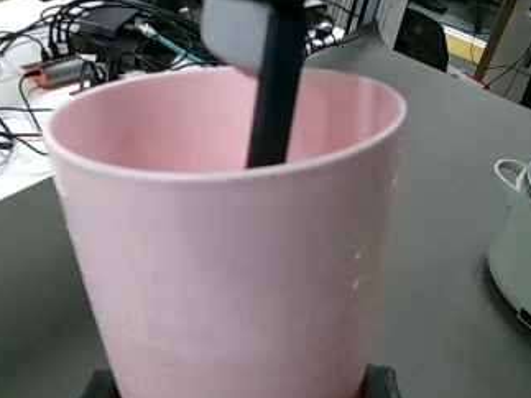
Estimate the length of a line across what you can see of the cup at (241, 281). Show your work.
True size ≈ 5.6 cm
Opposite edges: (85, 279), (381, 284)
Apparent size = √((381 − 85)² + (284 − 279)²) = 296 px
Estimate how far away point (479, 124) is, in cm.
113.3
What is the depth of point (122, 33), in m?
1.032
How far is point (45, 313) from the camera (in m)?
0.589
